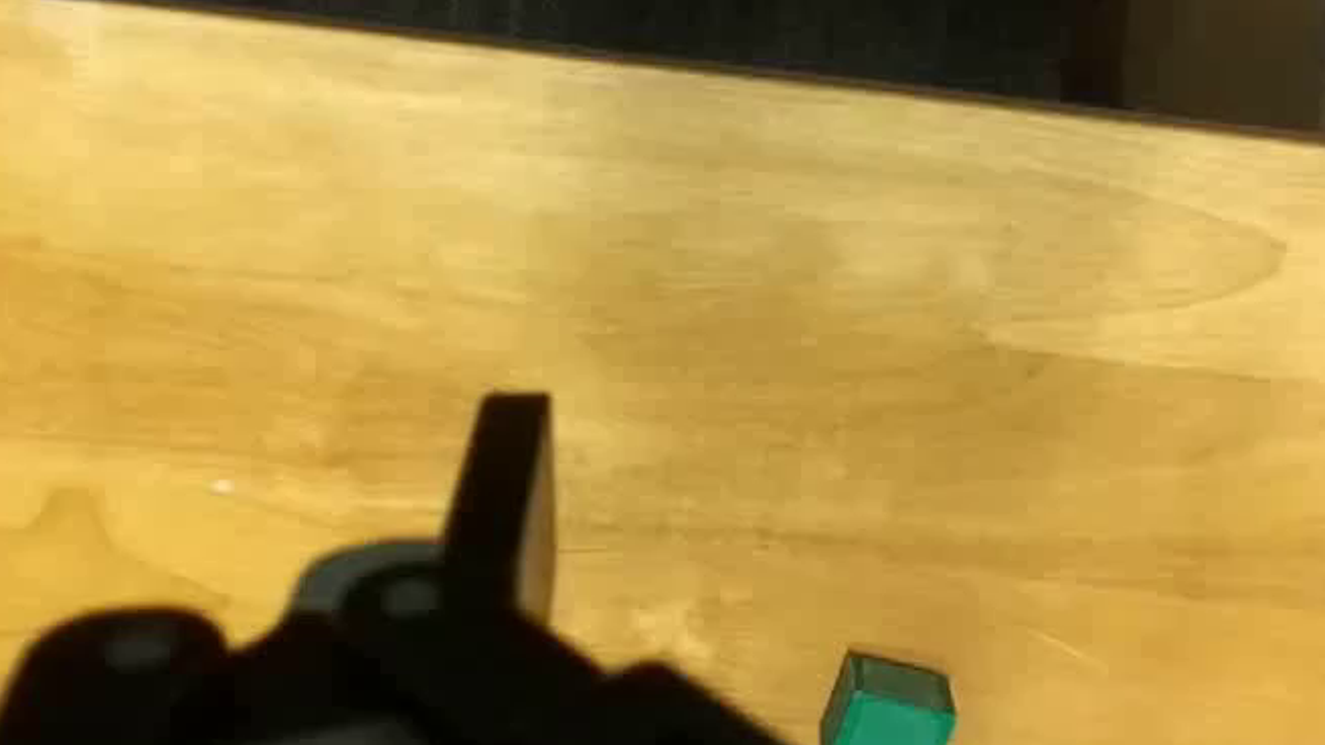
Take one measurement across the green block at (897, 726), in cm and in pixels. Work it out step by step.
Real size ≈ 4.1 cm
Opposite edges: (823, 710), (951, 739)
Apparent size = √((951 - 823)² + (739 - 710)²) = 131 px
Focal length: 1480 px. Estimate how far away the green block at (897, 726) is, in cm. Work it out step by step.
Distance = focal length · real size / apparent size = 1480 · 4.1 / 131 = 46.3 cm
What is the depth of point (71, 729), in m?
0.097
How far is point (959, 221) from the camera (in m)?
0.443
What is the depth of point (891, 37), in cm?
117.9
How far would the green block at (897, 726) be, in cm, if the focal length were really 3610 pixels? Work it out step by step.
Distance = focal length · real size / apparent size = 3610 · 4.1 / 131 = 113.0 cm
